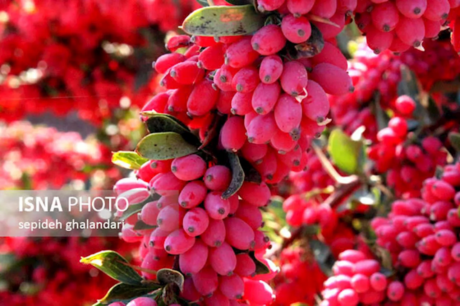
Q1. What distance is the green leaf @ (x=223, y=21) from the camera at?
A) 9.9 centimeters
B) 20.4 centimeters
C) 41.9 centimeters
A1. B

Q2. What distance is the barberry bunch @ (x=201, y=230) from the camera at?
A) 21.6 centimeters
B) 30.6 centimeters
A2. A

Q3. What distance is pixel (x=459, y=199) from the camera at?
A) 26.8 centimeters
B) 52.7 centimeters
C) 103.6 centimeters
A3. A

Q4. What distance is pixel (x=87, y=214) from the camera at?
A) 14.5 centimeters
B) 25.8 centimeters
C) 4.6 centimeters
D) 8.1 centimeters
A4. B

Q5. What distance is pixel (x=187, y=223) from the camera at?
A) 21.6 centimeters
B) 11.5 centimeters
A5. A

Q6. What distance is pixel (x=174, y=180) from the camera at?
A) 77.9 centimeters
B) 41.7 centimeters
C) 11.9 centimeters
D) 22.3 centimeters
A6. D

